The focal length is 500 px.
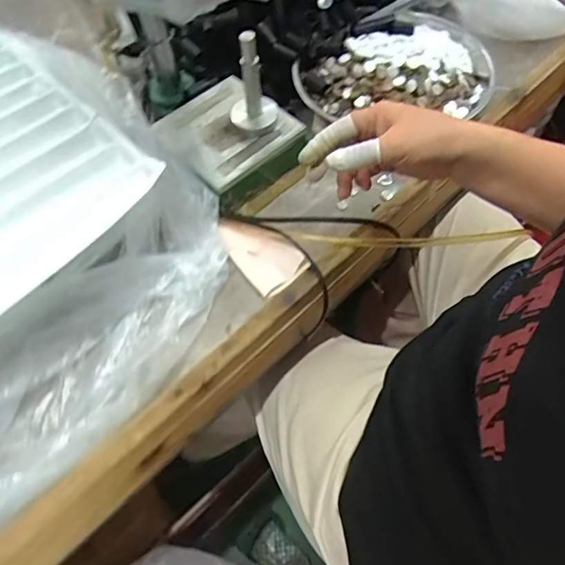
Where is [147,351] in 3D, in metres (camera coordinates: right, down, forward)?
(-0.117, 0.060, 0.433)

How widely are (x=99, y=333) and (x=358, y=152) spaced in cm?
28.0

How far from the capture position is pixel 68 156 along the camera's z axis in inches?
16.07

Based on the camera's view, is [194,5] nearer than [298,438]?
Yes

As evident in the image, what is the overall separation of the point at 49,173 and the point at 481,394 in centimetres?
35.3

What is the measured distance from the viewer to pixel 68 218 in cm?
36.8

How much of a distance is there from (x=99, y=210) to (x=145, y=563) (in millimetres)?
477

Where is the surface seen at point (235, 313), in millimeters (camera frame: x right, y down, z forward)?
(-45, 29, 474)

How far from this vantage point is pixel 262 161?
0.51 m

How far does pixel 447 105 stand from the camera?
56.6 centimetres

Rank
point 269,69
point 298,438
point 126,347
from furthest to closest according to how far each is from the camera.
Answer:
1. point 269,69
2. point 298,438
3. point 126,347

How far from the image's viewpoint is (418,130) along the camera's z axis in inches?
15.71

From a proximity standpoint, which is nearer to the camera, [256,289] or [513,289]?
[513,289]

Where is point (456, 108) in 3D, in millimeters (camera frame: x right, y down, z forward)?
(200, -200, 572)

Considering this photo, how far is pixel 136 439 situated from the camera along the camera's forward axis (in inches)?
15.40

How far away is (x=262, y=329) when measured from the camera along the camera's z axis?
0.44m

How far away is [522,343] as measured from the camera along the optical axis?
24.5 centimetres

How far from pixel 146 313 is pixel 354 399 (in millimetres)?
219

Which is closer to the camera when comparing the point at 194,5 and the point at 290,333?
the point at 194,5

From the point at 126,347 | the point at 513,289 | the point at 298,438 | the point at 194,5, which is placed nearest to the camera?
the point at 513,289

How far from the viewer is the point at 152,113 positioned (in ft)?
1.85

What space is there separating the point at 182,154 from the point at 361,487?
35.5 cm

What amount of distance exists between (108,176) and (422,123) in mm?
257
